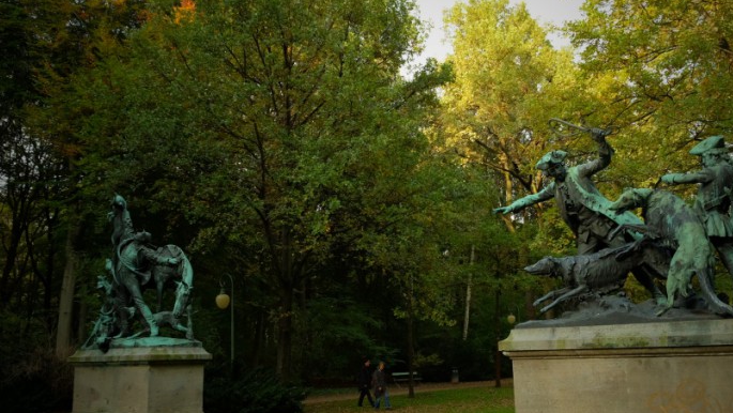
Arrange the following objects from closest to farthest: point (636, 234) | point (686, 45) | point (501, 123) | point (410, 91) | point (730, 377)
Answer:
point (730, 377), point (636, 234), point (686, 45), point (410, 91), point (501, 123)

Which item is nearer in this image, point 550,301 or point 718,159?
point 718,159

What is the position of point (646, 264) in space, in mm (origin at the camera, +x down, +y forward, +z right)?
(795, 8325, 3826)

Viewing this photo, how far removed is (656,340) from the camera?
7.38 m

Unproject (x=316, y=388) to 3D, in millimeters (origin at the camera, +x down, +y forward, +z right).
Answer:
(8960, 30395, -2444)

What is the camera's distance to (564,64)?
25.0 m

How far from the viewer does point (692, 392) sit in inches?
282

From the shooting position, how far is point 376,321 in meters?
30.6

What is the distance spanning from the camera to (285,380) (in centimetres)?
1828

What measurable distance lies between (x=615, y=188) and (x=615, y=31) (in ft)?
17.6

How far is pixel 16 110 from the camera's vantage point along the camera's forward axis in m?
20.9

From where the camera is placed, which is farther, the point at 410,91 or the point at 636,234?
the point at 410,91

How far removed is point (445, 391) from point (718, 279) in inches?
465

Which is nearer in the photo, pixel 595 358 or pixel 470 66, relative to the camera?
pixel 595 358

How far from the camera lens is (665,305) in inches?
301

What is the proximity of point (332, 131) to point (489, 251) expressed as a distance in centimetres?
1288

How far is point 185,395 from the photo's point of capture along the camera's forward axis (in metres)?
13.5

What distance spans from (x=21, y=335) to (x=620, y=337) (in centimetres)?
1990

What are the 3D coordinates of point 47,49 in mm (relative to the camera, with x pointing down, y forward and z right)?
(-5470, 22706, -11147)

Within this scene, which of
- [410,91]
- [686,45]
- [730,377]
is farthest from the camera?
[410,91]

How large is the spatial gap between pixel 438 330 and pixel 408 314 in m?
14.2

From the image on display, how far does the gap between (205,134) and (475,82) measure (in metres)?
12.0

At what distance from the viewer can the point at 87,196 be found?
1978 centimetres
